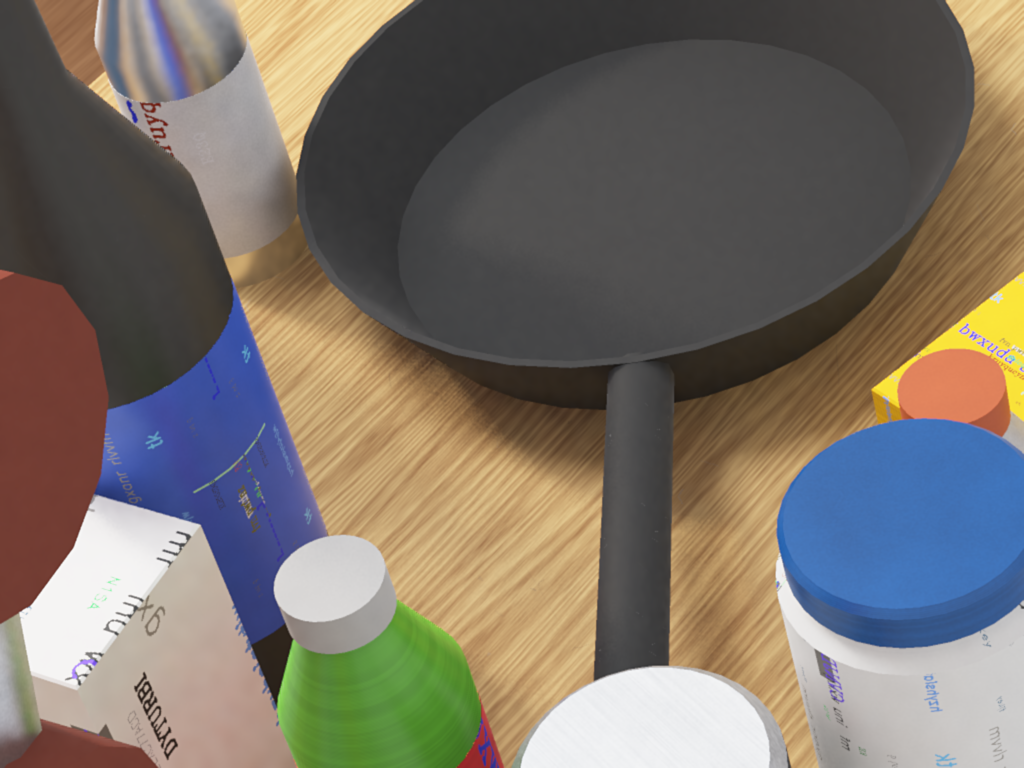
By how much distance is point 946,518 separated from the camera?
81.7 cm

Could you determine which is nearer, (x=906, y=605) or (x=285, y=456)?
(x=906, y=605)

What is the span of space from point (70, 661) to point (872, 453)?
0.230 metres

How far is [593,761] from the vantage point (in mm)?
837

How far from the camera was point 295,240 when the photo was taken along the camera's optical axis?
1.170m

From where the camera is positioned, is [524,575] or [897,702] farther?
[524,575]

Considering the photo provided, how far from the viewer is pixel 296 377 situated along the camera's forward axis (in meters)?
1.129

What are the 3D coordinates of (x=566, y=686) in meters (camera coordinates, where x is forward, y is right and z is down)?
(1.003, 0.017, 0.094)

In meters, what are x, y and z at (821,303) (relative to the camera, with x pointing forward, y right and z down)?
(1.041, 0.100, -0.026)

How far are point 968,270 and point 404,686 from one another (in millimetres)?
328

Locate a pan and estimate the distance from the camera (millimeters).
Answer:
(631,210), 1147 millimeters

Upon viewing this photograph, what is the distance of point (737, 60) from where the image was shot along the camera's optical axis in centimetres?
119.4

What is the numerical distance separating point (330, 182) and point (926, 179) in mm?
211

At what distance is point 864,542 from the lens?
817mm

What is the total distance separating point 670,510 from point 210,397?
0.149 meters

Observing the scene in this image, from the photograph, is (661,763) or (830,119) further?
(830,119)

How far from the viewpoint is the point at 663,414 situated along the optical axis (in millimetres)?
1014

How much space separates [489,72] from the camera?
1.205 meters
